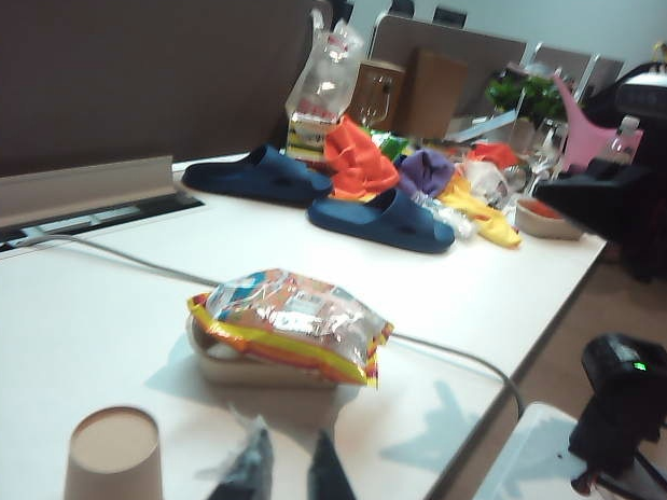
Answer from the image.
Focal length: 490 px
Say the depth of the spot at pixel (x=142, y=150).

85.9 centimeters

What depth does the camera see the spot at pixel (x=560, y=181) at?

37.6 centimeters

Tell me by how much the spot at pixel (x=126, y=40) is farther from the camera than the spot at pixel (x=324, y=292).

24.5 centimeters

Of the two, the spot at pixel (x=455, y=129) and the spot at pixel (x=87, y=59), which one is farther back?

the spot at pixel (x=455, y=129)

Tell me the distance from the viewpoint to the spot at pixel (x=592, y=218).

37.3 centimeters

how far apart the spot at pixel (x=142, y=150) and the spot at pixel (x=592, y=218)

73.4 centimeters

